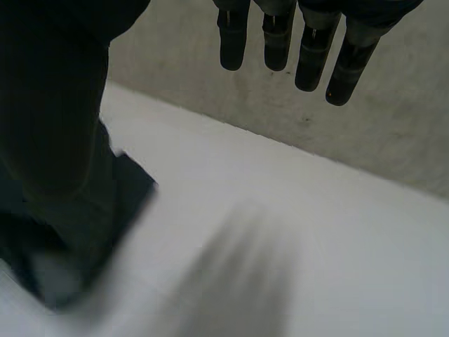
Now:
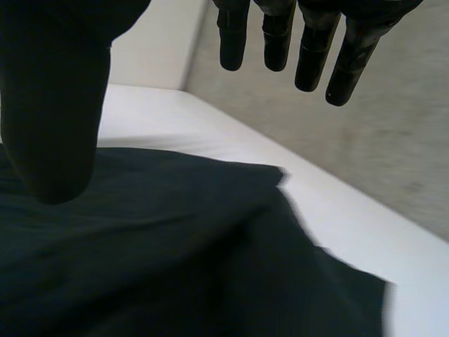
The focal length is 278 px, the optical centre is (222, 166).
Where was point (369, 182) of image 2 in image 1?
[269, 126]
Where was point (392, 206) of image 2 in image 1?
[292, 142]
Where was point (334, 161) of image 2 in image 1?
[235, 112]
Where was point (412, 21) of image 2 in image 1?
out of view
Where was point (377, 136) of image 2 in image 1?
[267, 80]
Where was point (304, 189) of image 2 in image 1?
[209, 144]
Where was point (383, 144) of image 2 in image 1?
[273, 86]
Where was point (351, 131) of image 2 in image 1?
[243, 80]
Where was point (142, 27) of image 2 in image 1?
out of view
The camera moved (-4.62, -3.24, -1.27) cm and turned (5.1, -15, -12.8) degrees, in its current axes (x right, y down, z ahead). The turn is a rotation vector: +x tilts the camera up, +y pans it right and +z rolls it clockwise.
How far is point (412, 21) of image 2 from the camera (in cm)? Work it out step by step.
Same point in image 1: out of view, so can't triangulate
Depth ~ 57.3 cm
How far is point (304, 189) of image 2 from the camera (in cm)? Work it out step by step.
Same point in image 1: (209, 144)
Lens distortion: small
Without the rotation = (209, 144) rotated by (-5.1, 15, 12.8) degrees = (285, 174)
Disparity in x = 285 - 304 = -19 px
Pixels from centre = 285 - 222 = 63 px
Depth = (focal length * move right - pixels from centre * move ahead) / disparity = (278 * (-4.62) - 63 * (-1.27)) / (-19) = (-1284.36 - (-80.01)) / (-19) = -1204.35 / (-19) = 63.4 cm
